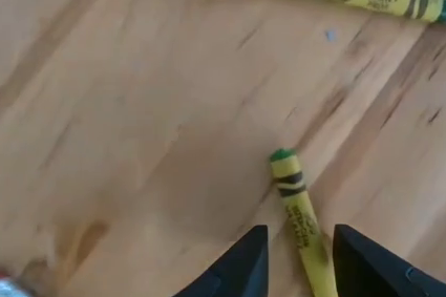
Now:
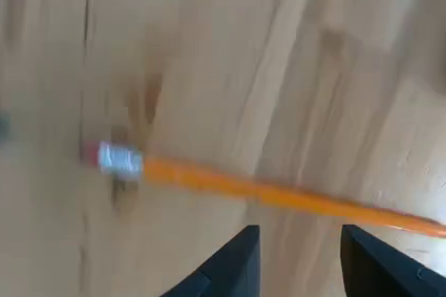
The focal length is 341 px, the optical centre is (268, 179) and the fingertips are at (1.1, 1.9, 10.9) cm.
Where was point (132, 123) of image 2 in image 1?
[58, 261]
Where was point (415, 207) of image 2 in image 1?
out of view
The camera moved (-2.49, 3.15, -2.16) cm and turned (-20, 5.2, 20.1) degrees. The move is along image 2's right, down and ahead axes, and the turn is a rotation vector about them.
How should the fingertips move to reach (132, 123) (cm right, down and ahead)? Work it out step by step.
Match in image 1: (58, 261)
Lens distortion: small
Without the rotation = (58, 261) rotated by (20, -5.2, -20.1) degrees = (49, 216)
Disparity in y = 216 - 123 = 93 px
Pixels from centre = 216 - 179 = 37 px
Depth = (focal length * move down - pixels from centre * move ahead) / disparity = (341 * 3.15 - 37 * (-2.16)) / 93 = (1074.15 - (-79.92)) / 93 = 1154.07 / 93 = 12.4 cm
Right of the camera = (x - centre x) * depth / focal length = (132 - 268) * 12.4 / 341 = -4.9 cm
Down from the camera = (y - centre y) * depth / focal length = (123 - 179) * 12.4 / 341 = -2.0 cm
From the fingertips = (right, down, depth) - fingertips = (-4.9, -2.0, 12.4) - (1.1, 1.9, 10.9) = (-6.0, -3.9, 1.5) cm
If I closed now, would that point be between the fingertips? no
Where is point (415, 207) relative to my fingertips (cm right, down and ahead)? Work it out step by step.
Match in image 1: out of view, so can't triangulate
Depth by eye: about 17.8 cm
Right of the camera = (x - centre x) * depth / focal length = (415 - 268) * 17.8 / 341 = 7.7 cm
Down from the camera = (y - centre y) * depth / focal length = (207 - 179) * 17.8 / 341 = 1.5 cm
From the fingertips = (right, down, depth) - fingertips = (7.7, 1.5, 17.8) - (1.1, 1.9, 10.9) = (6.6, -0.4, 6.9) cm
If I closed now, would that point be between the fingertips? no
